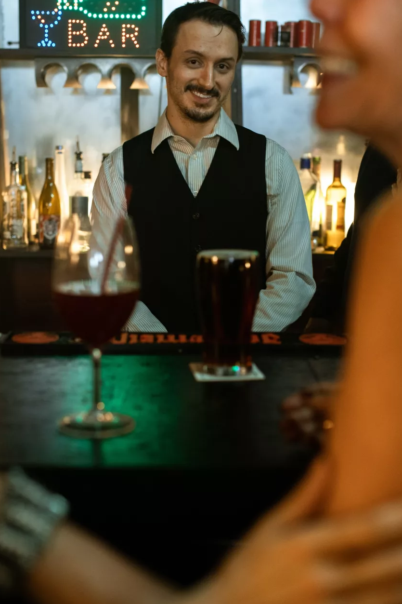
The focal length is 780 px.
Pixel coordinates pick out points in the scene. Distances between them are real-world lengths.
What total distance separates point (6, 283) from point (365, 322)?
3029mm

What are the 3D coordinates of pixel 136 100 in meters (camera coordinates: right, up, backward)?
(-0.29, 0.90, -3.46)

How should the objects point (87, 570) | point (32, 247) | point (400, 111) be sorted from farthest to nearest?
point (32, 247) > point (400, 111) > point (87, 570)

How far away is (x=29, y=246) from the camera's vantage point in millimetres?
3244

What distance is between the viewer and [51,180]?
341 cm

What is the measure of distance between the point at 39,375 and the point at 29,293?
2413 mm

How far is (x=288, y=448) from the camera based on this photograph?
0.89 metres

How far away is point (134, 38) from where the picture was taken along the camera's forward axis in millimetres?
3123

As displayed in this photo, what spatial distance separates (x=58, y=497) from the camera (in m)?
0.78

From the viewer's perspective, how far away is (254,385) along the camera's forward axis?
1.13 m

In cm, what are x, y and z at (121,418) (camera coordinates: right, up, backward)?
(-10, -15, -97)

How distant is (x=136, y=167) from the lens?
2.75 m

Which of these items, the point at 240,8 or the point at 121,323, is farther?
the point at 240,8

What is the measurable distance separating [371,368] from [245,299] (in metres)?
0.58

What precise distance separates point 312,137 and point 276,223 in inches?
38.1

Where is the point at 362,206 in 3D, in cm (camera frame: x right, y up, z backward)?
(53, 31, -258)

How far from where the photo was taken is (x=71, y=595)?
0.61 metres

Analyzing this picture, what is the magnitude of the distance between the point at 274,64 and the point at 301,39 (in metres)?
0.29

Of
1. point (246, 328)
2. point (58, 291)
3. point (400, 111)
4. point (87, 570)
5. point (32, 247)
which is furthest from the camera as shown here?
point (32, 247)

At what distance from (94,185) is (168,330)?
0.61 metres

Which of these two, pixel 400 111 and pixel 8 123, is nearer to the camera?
pixel 400 111

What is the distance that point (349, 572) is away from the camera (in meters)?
0.50

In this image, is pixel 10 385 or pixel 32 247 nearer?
pixel 10 385
